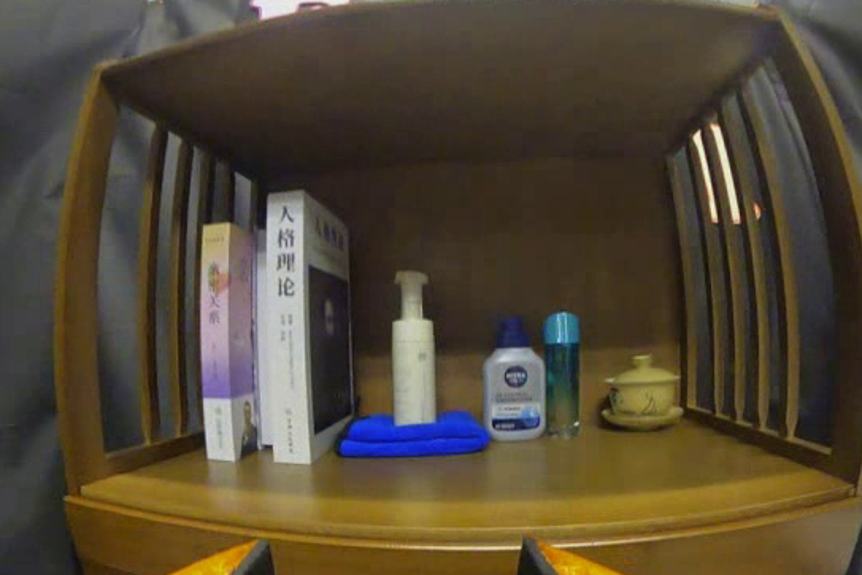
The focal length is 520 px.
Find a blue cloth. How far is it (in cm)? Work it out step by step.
Position in the image: (377, 439)
Edges: (344, 437), (484, 432)
Size in pixels = √((484 - 344)² + (437 - 432)²) = 140 px
Physical size ≈ 12.7 cm
Distance = focal length × physical size / size in pixels = 520 × 12.7 / 140 = 47.2 cm
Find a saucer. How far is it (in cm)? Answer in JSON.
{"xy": [673, 415], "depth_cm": 49.6}
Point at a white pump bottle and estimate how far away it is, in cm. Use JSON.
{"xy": [413, 359], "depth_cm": 52.3}
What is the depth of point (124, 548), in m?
0.293
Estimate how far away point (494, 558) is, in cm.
25.7
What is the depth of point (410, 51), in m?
0.363
